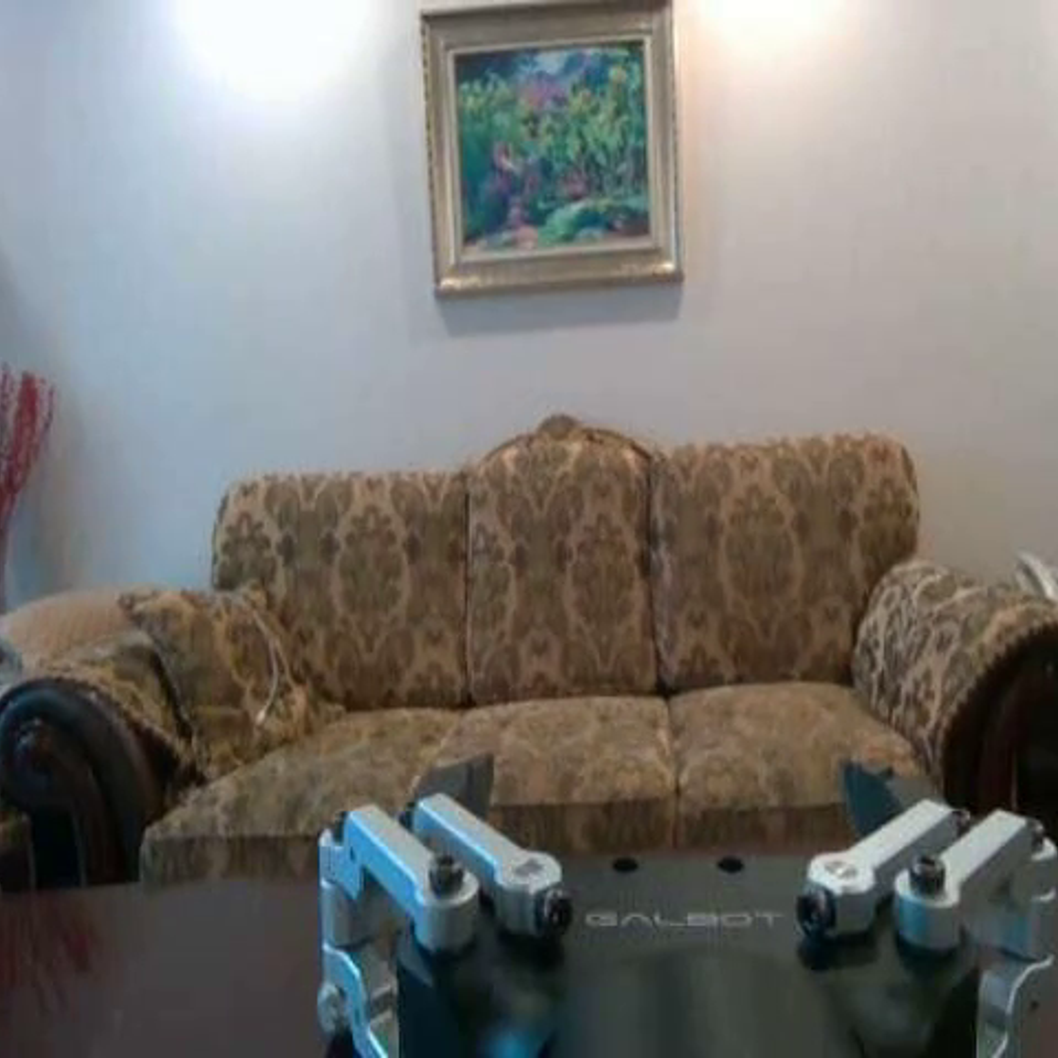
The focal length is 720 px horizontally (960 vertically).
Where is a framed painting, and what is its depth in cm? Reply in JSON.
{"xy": [552, 98], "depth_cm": 223.1}
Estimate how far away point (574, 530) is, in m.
2.035
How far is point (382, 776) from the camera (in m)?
1.520
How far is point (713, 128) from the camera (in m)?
2.229
